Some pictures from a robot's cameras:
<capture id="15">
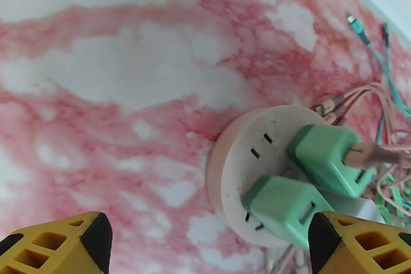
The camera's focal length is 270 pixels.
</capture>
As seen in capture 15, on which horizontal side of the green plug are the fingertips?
Left
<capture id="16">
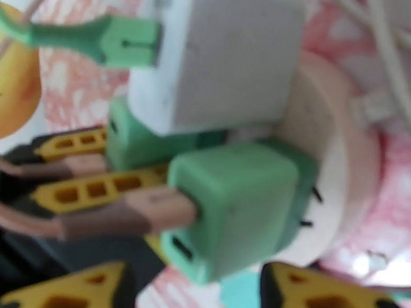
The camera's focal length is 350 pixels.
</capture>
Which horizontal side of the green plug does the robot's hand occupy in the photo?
Right
